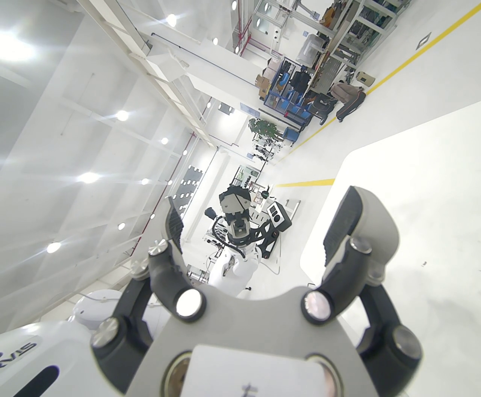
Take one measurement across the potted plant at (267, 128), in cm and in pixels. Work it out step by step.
Actual size: about 115.3 cm
Edge pixels: (248, 123), (279, 132)
Size in pixels = sqrt((279 - 248)^2 + (132 - 123)^2) = 32 px
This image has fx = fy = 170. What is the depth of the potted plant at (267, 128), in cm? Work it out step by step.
Depth = focal length * actual size / size in pixels = 170 * 115.3 / 32 = 612.5 cm
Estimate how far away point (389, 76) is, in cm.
216.8
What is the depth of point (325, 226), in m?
0.709
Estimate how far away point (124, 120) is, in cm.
519.2
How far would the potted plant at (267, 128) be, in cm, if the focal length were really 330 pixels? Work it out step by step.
Depth = focal length * actual size / size in pixels = 330 * 115.3 / 32 = 1189.0 cm
